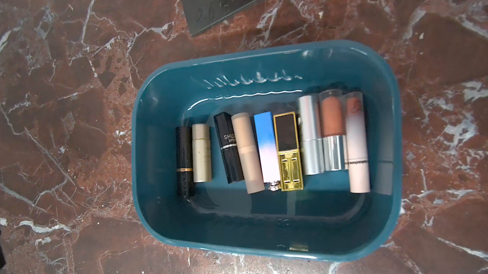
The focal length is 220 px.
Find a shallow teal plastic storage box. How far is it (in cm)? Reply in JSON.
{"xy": [324, 222], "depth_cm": 23.5}
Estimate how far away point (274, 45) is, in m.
0.258
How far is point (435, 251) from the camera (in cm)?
21.6
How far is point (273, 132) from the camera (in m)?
0.235
